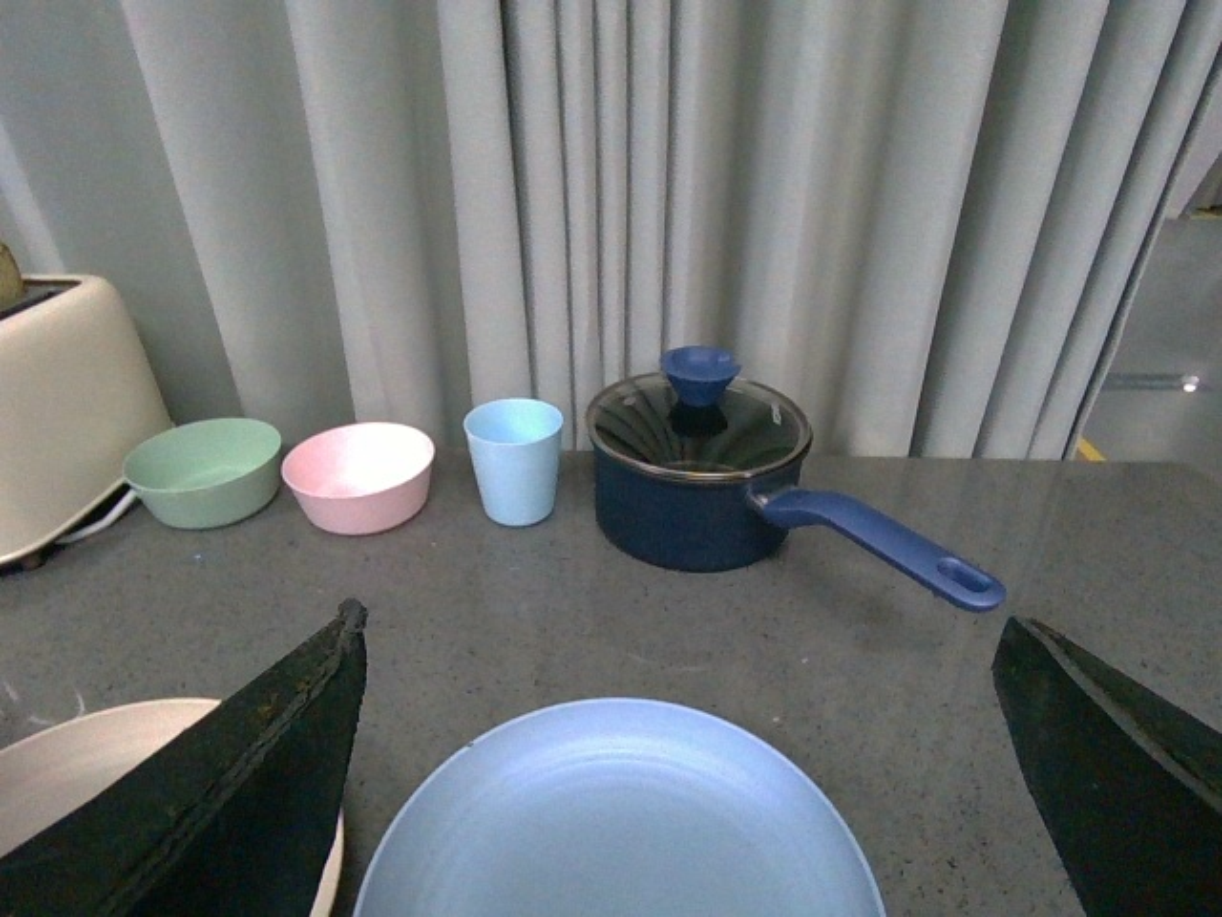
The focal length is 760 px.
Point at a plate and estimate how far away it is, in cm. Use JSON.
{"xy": [604, 807], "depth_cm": 38.8}
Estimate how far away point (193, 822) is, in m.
0.06
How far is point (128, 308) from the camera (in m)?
0.65
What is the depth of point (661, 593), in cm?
54.2
